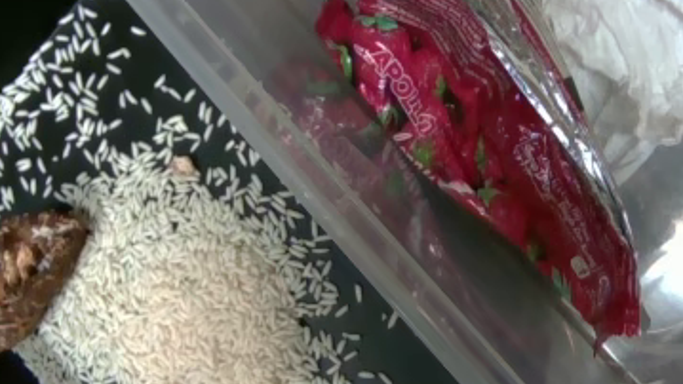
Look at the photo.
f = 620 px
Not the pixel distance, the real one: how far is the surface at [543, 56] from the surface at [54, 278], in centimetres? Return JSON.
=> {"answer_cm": 20.3}
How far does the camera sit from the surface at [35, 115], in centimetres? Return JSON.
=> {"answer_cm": 26.4}
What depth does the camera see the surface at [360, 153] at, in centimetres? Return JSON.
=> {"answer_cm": 17.9}
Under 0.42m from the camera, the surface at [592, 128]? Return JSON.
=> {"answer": true}
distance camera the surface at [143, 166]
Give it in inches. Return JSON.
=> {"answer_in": 9.8}
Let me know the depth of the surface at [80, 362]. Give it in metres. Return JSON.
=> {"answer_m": 0.263}
